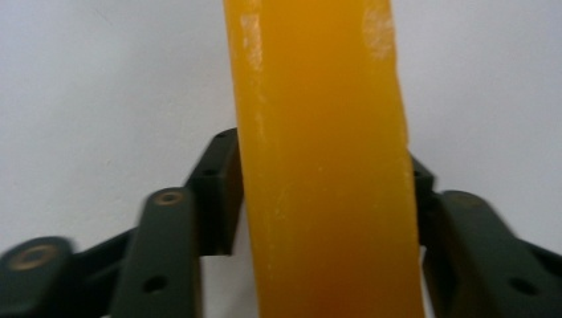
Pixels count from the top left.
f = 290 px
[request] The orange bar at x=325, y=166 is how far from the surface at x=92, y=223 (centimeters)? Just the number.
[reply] 10.4
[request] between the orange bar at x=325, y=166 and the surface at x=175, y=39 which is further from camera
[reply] surface at x=175, y=39
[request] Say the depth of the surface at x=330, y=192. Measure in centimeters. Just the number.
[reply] 6.6
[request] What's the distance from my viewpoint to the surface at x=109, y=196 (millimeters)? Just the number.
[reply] 117
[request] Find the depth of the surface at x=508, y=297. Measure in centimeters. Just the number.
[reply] 5.0
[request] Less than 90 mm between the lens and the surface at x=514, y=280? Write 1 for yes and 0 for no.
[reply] 1
